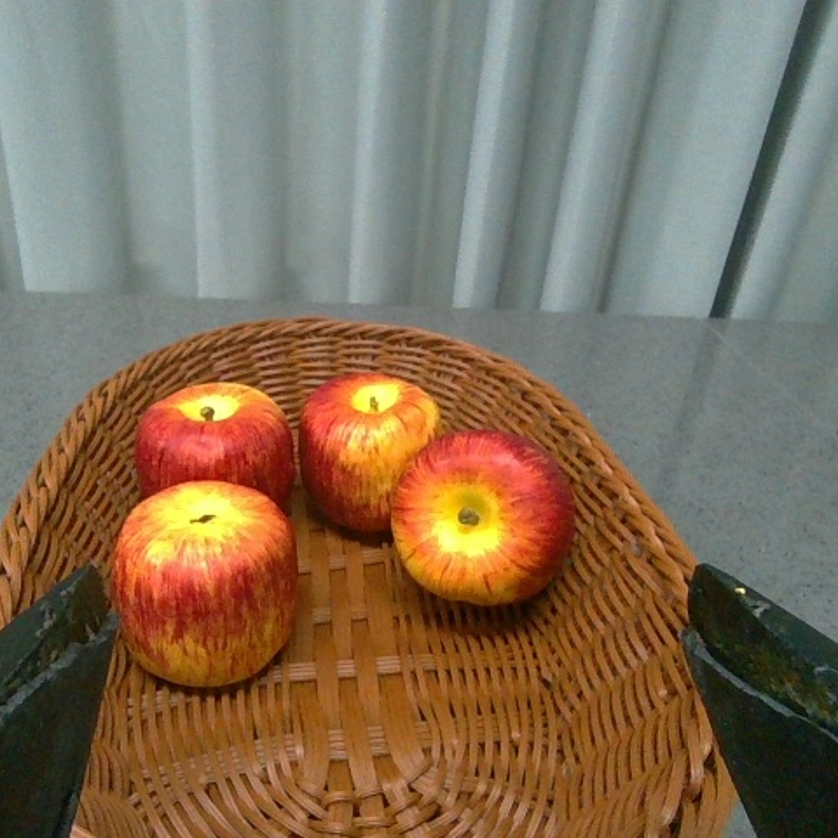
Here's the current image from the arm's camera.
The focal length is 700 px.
### Give me the width of the streaked apple located at (484,505), please. Use mm. Just the number.
68

### distance from camera to the streaked apple located at (484,505), in mm? Just the number.
260

